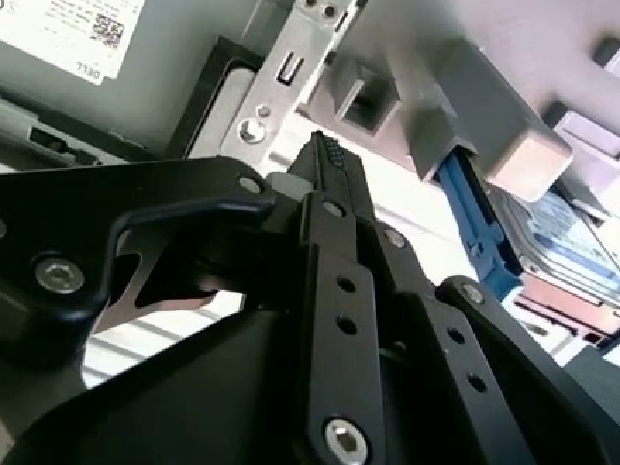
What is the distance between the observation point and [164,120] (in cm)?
20.6

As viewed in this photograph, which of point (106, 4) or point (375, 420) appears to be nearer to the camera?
point (375, 420)

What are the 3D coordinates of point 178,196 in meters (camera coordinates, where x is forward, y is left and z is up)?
(0.099, 0.024, 0.007)

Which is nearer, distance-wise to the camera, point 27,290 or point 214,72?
point 27,290

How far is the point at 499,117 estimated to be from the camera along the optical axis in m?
0.251

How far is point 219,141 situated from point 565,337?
402 millimetres

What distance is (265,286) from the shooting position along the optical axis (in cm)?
11.2

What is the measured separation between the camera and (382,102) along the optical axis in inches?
13.32

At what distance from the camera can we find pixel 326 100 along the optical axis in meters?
0.362

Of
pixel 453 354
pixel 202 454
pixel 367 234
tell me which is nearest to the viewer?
pixel 202 454

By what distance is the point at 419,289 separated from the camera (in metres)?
0.111

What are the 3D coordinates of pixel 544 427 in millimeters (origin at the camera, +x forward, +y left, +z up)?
(96, -39, -33)

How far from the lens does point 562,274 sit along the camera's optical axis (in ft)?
0.865

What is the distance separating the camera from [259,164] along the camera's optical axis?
204 millimetres

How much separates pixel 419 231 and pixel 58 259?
37.1 centimetres

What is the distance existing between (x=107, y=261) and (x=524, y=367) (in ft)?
0.246

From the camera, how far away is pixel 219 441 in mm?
66

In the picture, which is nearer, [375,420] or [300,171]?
[375,420]

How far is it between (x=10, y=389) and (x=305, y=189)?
81 millimetres

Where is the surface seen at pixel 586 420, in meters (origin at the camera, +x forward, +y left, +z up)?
(0.092, -0.044, -0.030)

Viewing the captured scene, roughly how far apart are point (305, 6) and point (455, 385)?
0.433 feet

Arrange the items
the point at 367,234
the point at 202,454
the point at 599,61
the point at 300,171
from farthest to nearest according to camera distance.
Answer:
the point at 599,61 → the point at 300,171 → the point at 367,234 → the point at 202,454

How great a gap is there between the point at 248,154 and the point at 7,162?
9.1 centimetres
